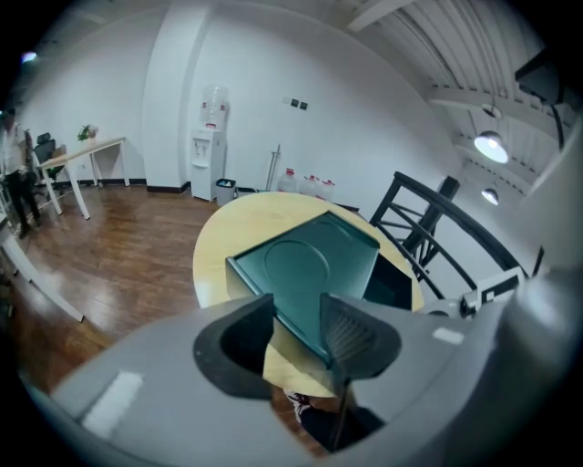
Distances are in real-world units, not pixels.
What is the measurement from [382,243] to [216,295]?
47.1 cm

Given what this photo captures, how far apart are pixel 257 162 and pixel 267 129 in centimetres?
43.5

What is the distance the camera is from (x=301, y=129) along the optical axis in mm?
1468

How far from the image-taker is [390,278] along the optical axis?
0.754 ft

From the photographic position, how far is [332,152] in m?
1.711

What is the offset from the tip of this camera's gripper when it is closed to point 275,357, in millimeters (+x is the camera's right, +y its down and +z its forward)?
(-26, 94, 16)

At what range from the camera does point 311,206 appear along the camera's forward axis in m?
0.505

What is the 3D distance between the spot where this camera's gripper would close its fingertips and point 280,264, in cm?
4.5

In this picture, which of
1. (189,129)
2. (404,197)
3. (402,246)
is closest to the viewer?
(402,246)

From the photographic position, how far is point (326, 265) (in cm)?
16.1

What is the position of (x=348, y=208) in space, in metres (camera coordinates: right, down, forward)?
(1.064, -0.422, 2.422)

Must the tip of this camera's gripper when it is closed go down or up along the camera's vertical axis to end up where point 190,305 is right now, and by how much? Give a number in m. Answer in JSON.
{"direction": "down", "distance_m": 0.412}

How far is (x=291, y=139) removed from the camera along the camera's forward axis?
1.521m

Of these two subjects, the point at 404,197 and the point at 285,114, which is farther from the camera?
the point at 404,197

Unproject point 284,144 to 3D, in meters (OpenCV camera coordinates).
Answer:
(-0.084, -1.087, 1.549)

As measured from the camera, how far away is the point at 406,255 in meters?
0.683

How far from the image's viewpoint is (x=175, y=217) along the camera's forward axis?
113.8cm

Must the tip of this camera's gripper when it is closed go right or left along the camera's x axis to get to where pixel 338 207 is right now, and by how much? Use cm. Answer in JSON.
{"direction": "right", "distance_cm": 19.6}

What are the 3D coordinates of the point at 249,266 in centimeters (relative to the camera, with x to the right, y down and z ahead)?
(-4.3, 3.6, 13.3)

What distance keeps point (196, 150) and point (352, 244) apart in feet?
5.537

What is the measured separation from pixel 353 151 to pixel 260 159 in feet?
4.378

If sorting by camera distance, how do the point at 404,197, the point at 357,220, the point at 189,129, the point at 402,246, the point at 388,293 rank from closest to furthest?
1. the point at 388,293
2. the point at 357,220
3. the point at 402,246
4. the point at 189,129
5. the point at 404,197

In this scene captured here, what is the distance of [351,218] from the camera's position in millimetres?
505

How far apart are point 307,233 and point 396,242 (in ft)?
2.798

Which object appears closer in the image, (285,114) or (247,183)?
(285,114)

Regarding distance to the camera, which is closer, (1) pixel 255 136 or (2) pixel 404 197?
(1) pixel 255 136

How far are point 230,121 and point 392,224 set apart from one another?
1.994m
